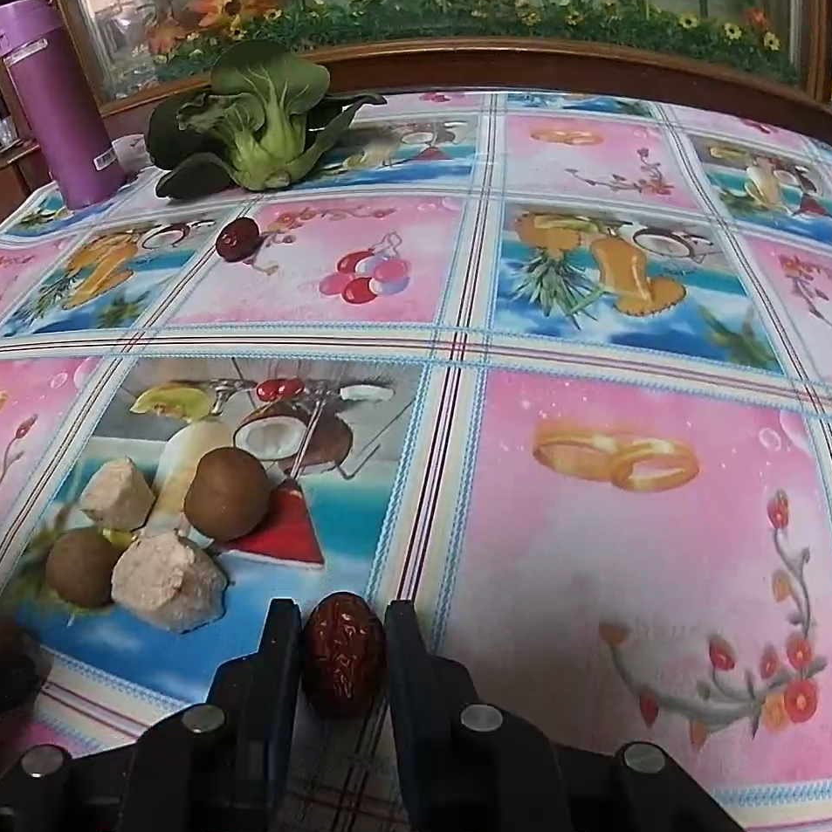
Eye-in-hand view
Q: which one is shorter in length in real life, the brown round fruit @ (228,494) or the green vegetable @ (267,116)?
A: The brown round fruit.
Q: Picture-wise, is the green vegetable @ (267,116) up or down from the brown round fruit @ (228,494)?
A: Up.
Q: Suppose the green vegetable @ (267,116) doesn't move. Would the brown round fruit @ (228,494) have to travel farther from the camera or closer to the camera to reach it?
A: Farther.
